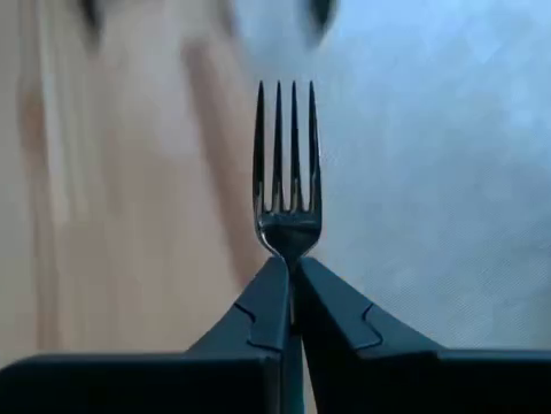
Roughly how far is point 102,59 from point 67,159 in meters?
0.075

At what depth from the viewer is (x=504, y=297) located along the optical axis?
7.90 inches

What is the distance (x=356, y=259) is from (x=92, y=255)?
0.138 meters

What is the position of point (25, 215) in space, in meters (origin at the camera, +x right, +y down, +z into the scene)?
(-0.134, 0.005, 0.193)

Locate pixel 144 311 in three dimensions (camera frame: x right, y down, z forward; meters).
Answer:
(-0.065, 0.051, 0.180)

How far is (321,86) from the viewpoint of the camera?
0.244 m

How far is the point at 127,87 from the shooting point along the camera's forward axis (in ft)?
0.757

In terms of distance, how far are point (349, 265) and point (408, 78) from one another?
13.7cm

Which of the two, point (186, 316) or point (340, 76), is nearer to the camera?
point (186, 316)

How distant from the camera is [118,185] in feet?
0.671

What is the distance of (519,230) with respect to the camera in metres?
0.216

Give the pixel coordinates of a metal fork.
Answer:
(289, 234)

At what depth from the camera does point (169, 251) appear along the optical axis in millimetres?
193

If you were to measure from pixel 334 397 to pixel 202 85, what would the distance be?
208 mm

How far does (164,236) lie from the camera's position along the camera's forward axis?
196 mm

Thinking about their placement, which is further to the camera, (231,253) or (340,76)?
(340,76)

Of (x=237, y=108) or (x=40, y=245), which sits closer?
(x=40, y=245)

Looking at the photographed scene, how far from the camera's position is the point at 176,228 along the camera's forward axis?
198 millimetres
